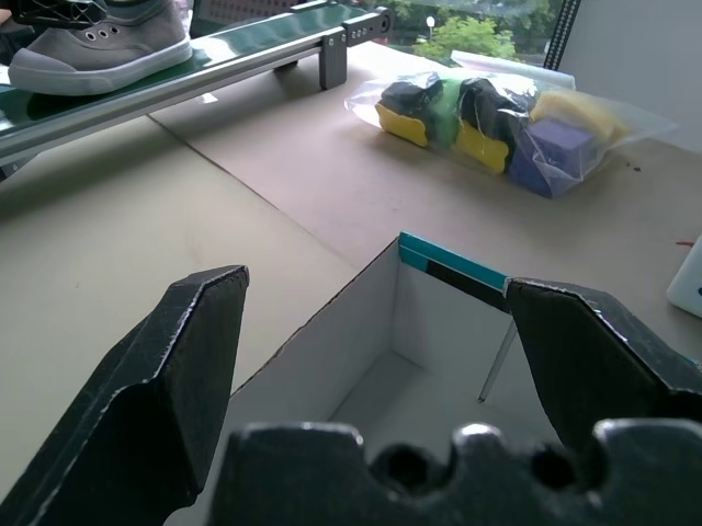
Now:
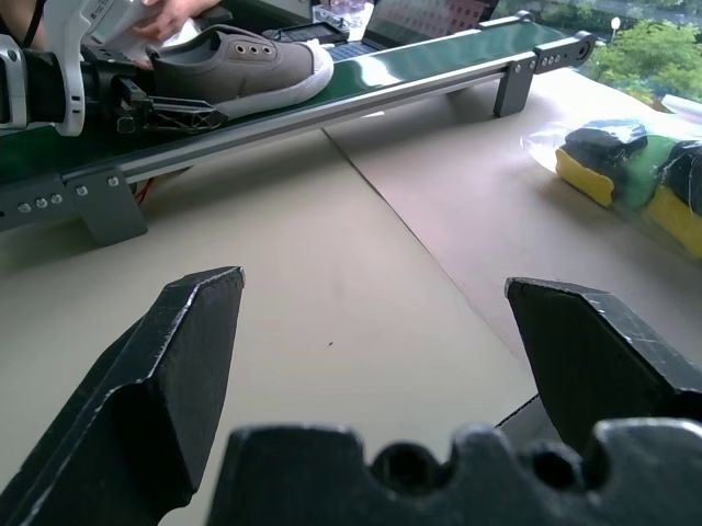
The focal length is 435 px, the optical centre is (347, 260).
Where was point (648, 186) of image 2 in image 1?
[450, 121]
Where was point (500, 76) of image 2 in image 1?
[318, 50]
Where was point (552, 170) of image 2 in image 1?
[377, 125]
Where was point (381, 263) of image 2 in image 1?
[234, 227]
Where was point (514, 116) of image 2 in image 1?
[340, 87]
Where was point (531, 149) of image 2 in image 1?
[355, 109]
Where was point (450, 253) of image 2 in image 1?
[298, 207]
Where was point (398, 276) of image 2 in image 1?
[253, 235]
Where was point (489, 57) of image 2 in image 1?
[304, 34]
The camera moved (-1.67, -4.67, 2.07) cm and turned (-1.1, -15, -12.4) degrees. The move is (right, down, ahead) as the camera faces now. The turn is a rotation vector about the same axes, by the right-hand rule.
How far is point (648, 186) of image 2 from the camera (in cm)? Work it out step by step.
Match in image 1: (450, 121)
Lens distortion: small
With the camera's turn undone = (450, 121) rotated by (1.1, 15, 12.4) degrees = (615, 137)
Disparity in y = 137 - 186 = -49 px
Pixels from centre = 137 - 260 = -123 px
Depth = (focal length * move down - pixels from centre * move ahead) / disparity = (435 * (-4.67) - (-123) * 2.07) / (-49) = (-2031.45 - (-254.61)) / (-49) = -1776.84 / (-49) = 36.3 cm
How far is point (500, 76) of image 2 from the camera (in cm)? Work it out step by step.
Match in image 1: (318, 50)
Lens distortion: small
With the camera's turn undone = (318, 50) rotated by (1.1, 15, 12.4) degrees = (482, 44)
Disparity in y = 44 - 76 = -32 px
Pixels from centre = 44 - 260 = -216 px
Depth = (focal length * move down - pixels from centre * move ahead) / disparity = (435 * (-4.67) - (-216) * 2.07) / (-32) = (-2031.45 - (-447.12)) / (-32) = -1584.33 / (-32) = 49.5 cm
